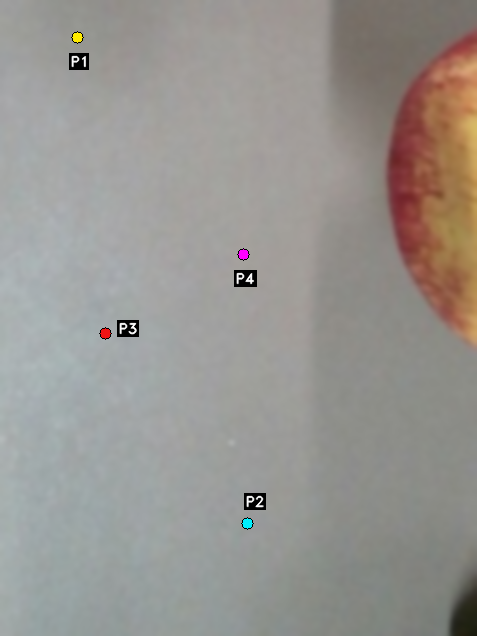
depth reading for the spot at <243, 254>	239 mm.
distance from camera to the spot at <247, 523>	265 mm.
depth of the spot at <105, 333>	240 mm.
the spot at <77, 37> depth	214 mm.
